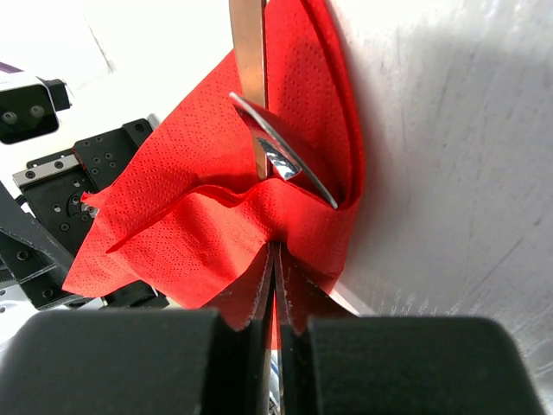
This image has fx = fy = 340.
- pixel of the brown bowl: brown bowl not visible
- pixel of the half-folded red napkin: 173,215
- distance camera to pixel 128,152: 0.29 m
